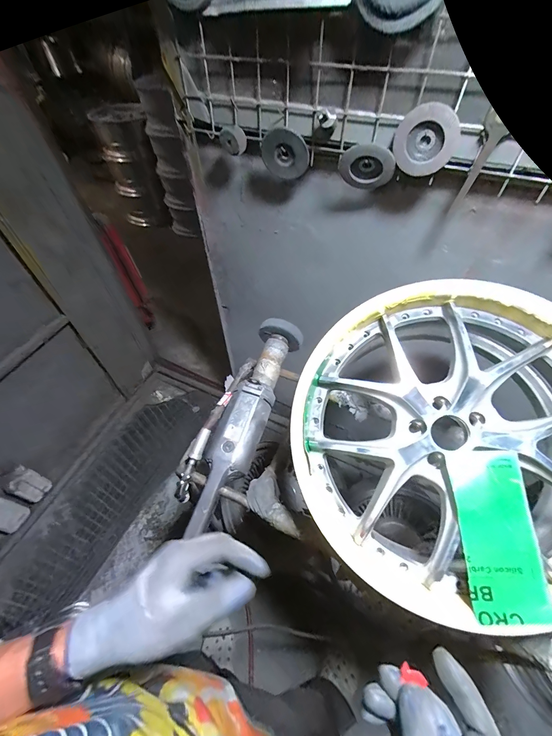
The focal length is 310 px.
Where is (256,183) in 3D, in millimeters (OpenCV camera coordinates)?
(-47, -434, 732)

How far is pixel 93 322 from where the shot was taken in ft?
4.651

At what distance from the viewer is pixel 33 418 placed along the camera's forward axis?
1266mm

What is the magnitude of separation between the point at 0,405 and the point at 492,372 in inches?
61.75

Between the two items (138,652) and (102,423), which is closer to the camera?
(138,652)

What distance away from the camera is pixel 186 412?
4.873ft

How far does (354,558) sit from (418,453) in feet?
0.623

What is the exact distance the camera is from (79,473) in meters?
1.276

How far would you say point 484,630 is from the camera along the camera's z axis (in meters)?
0.406

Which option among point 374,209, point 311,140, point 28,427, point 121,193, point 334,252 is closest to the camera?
point 311,140

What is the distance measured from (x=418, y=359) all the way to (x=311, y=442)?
441mm

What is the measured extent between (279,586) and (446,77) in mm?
1376

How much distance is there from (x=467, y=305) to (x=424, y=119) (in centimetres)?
30.2

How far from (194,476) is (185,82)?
2.503 feet

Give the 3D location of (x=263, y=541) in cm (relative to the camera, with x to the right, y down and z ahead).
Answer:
(-3.8, 55.2, 99.2)

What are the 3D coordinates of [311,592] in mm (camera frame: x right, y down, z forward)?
(121, 766, 1062)

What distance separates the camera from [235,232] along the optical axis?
34.53 inches

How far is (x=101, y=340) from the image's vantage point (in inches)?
60.18

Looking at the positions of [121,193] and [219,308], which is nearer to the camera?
[219,308]

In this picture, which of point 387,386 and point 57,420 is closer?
point 387,386

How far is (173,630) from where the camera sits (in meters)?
0.266

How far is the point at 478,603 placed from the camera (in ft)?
1.374

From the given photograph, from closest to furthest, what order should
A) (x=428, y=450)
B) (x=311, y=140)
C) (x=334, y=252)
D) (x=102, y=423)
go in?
(x=428, y=450), (x=311, y=140), (x=334, y=252), (x=102, y=423)
